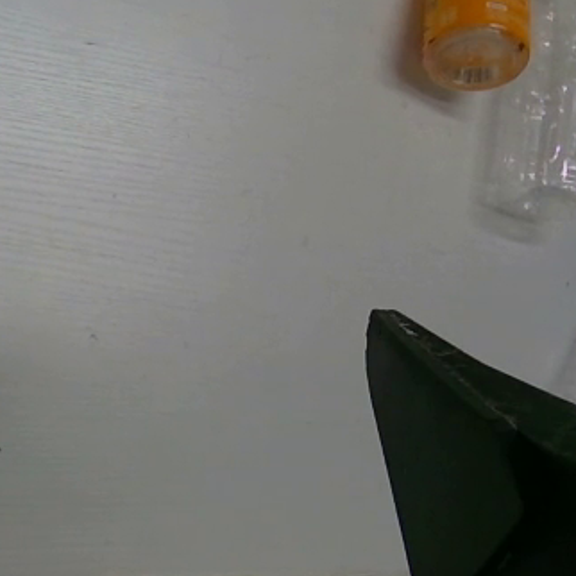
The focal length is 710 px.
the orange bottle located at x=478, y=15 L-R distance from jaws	Right 6.7 inches
